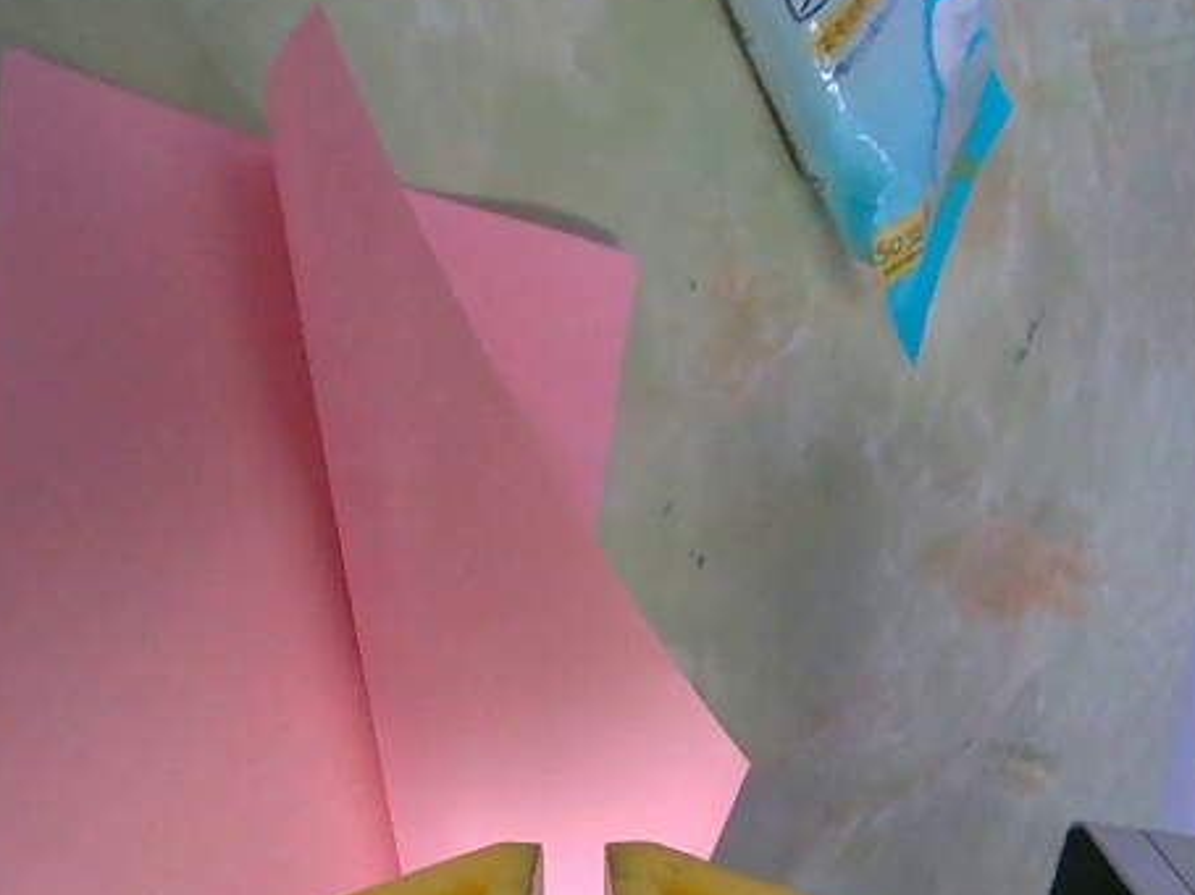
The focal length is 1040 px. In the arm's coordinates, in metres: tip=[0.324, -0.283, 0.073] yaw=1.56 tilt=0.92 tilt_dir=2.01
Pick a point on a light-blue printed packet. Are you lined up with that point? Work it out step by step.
Light-blue printed packet: at (865, 61)
Spot straight below the gripper: (242, 692)
Gap right in the image: about 0.117 m
Gap up in the image: about 0.095 m
Image right, in the arm's axes = (cos(yaw), sin(yaw)) = (cos(1.56), sin(1.56)) = (0.011, 1.000)
Image up, in the arm's axes = (-sin(yaw), cos(yaw)) = (-1.000, 0.011)
Move = gap right * image right + gap up * image up = 0.117 * (0.011, 1.000) + 0.095 * (-1.000, 0.011) = (-0.094, 0.118) m
New position = tip + move = (0.324, -0.283) + (-0.094, 0.118) = (0.230, -0.165) m
Distance to move = sqrt((-0.094)^2 + 0.118^2) = 0.151 m
Lined up (within 0.02 m)? 0.151 >= 0.02, so no
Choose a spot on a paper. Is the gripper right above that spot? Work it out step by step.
Paper: at (169, 534)
Spot straight below the gripper: (242, 692)
Gap right in the image: about -0.008 m
Gap up in the image: about 0.022 m
Image right, in the arm's axes = (cos(yaw), sin(yaw)) = (cos(1.56), sin(1.56)) = (0.011, 1.000)
Image up, in the arm's axes = (-sin(yaw), cos(yaw)) = (-1.000, 0.011)
Move = gap right * image right + gap up * image up = -0.008 * (0.011, 1.000) + 0.022 * (-1.000, 0.011) = (-0.022, -0.008) m
New position = tip + move = (0.324, -0.283) + (-0.022, -0.008) = (0.302, -0.291) m
Distance to move = sqrt((-0.022)^2 + (-0.008)^2) = 0.023 m
Lined up (within 0.02 m)? 0.023 >= 0.02, so no
